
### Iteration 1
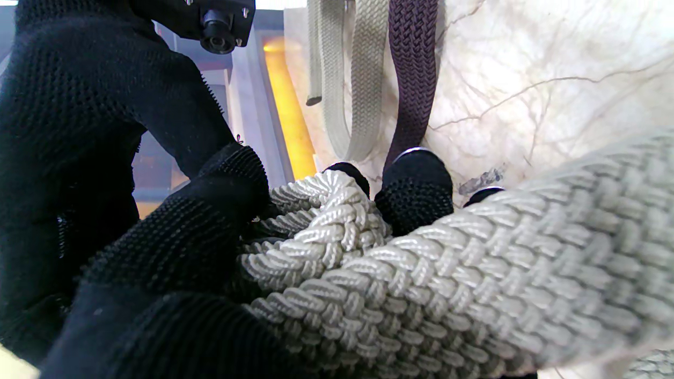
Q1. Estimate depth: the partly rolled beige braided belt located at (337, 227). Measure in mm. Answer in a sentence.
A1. The partly rolled beige braided belt located at (337, 227) appears at a camera distance of 75 millimetres.

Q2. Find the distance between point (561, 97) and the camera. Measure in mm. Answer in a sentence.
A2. The camera sees point (561, 97) at a depth of 139 millimetres.

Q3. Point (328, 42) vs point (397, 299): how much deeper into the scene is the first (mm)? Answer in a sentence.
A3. The front-to-back separation from point (397, 299) back to point (328, 42) is 318 millimetres.


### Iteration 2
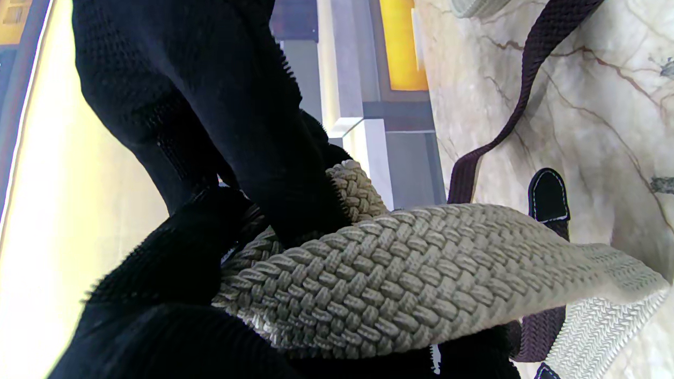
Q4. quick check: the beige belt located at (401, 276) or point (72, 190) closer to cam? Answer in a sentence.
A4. When the beige belt located at (401, 276) and point (72, 190) are compared by distance to the camera, the closer is the beige belt located at (401, 276).

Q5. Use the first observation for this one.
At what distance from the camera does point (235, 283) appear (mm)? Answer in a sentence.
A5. The distance from the camera to point (235, 283) comes out to 70 millimetres.

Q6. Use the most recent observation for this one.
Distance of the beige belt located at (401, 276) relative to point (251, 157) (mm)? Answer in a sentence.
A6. Measured point to point, point (251, 157) and the beige belt located at (401, 276) are 43 millimetres apart.

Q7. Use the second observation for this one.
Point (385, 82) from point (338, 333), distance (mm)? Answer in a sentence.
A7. Point (385, 82) and point (338, 333) sit about 490 millimetres from each other.

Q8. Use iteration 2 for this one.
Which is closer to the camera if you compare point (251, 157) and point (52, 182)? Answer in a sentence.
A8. Of point (251, 157) and point (52, 182), the shallower in depth is point (251, 157).

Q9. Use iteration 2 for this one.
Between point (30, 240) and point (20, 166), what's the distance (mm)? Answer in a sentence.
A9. The segment joining point (30, 240) and point (20, 166) has a length of 117 millimetres.

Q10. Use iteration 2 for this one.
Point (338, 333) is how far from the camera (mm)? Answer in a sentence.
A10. The z-distance from the camera to point (338, 333) is 63 millimetres.

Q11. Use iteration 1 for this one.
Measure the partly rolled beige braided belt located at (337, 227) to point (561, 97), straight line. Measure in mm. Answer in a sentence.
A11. Between the partly rolled beige braided belt located at (337, 227) and point (561, 97), the distance is 133 millimetres.

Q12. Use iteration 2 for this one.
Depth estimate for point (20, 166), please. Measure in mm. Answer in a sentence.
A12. The range from the camera to point (20, 166) is 412 millimetres.

